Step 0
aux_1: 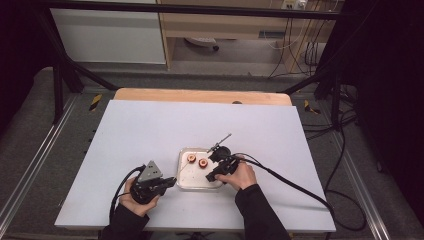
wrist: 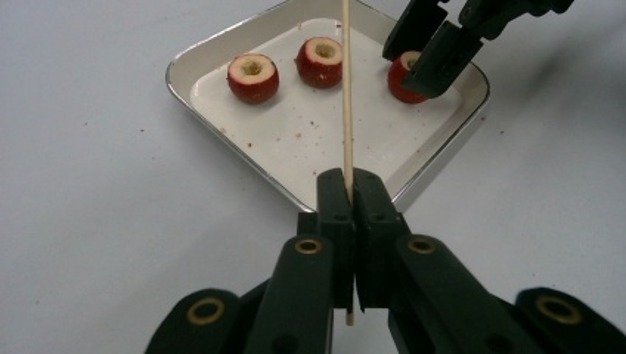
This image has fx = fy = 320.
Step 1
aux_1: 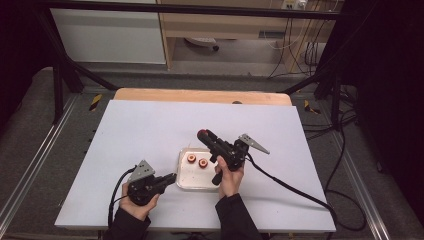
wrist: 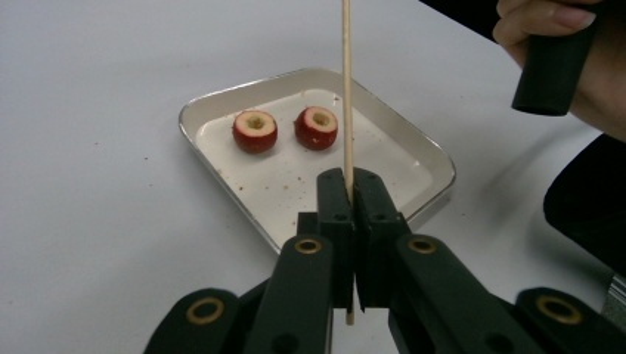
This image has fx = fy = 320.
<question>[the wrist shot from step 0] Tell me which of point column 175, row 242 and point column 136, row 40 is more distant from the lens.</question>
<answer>Point column 136, row 40.</answer>
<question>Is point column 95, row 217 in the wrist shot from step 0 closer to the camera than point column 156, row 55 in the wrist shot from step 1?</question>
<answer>Yes.</answer>
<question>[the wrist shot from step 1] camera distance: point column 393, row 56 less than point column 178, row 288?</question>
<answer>No.</answer>
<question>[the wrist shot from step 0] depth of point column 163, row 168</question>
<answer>166 mm.</answer>
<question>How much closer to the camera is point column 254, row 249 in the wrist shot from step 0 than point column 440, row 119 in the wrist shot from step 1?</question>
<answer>154 mm.</answer>
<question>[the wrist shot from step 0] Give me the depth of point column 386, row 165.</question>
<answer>173 mm.</answer>
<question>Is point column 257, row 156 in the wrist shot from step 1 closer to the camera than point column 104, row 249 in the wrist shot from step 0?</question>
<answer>No.</answer>
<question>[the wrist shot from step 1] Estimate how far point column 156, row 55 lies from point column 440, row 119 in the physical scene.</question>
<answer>259 mm.</answer>
